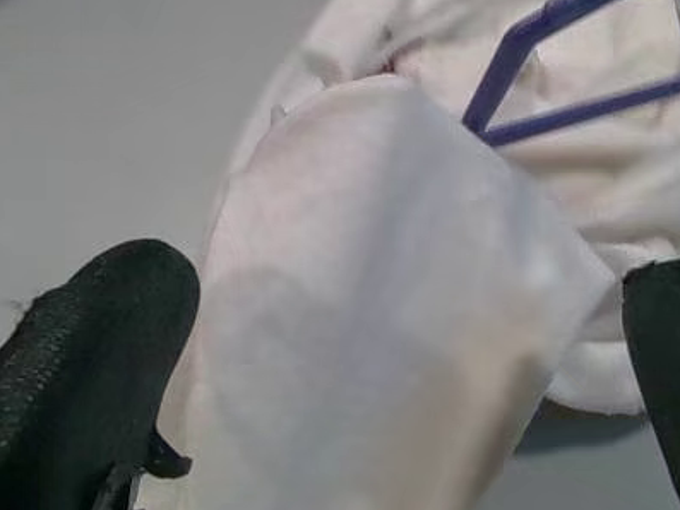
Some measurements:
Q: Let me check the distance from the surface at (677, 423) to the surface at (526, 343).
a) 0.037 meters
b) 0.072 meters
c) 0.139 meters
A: a) 0.037 meters
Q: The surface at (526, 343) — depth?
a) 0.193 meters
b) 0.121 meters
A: b) 0.121 meters
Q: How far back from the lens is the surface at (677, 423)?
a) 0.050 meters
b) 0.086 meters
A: b) 0.086 meters
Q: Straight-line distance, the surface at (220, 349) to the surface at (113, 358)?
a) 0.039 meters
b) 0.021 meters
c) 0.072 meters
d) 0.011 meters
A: a) 0.039 meters
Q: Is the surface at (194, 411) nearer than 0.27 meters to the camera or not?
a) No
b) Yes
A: b) Yes
